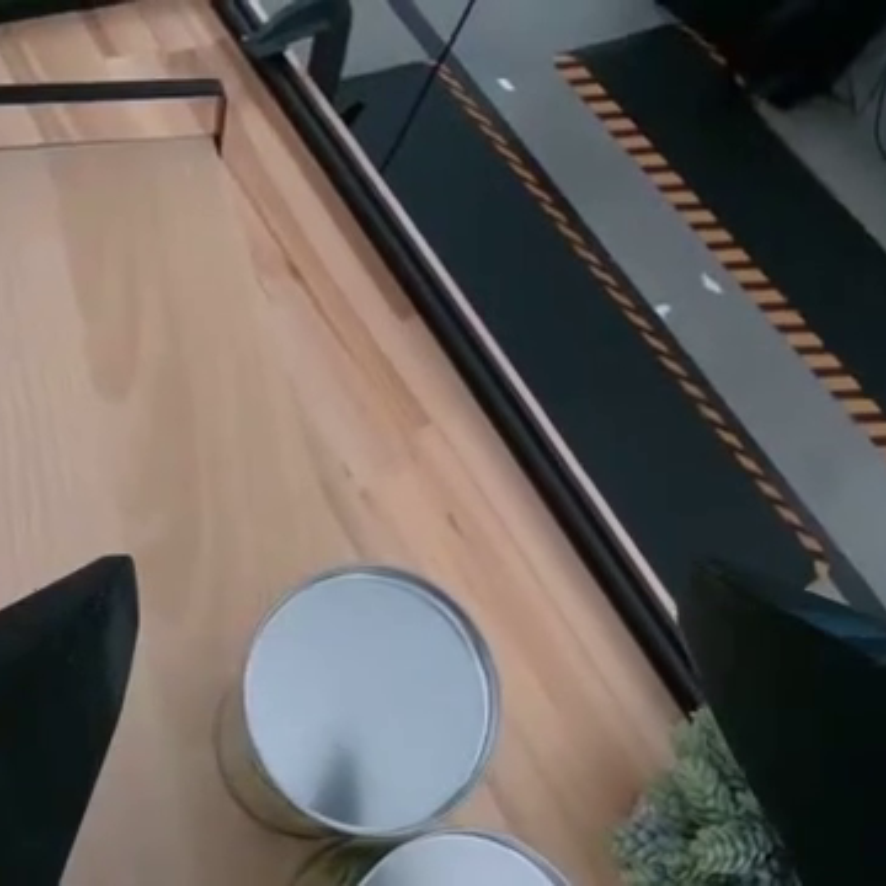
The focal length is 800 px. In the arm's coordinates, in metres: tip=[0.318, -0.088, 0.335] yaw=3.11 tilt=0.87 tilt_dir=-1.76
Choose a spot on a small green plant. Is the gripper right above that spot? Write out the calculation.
Small green plant: pixel (710, 813)
Spot straight below the gripper: (310, 717)
Gap right in the image ≈ 0.207 m
Gap up in the image ≈ -0.008 m
Image right, in the arm's axes = (cos(yaw), sin(yaw)) = (cos(3.11), sin(3.11)) = (-1.000, 0.032)
Image up, in the arm's axes = (-sin(yaw), cos(yaw)) = (-0.032, -1.000)
Move = gap right × image right + gap up × image up = 0.207 × (-1.000, 0.032) + (-0.008) × (-0.032, -1.000) = (-0.207, 0.015) m
Goal = tip + move = (0.318, -0.088) + (-0.207, 0.015) = (0.111, -0.073) m
Distance to move = √((-0.207)² + 0.015²) = 0.208 m
Lined up (within 0.02 m)? 0.208 ≥ 0.02, so no
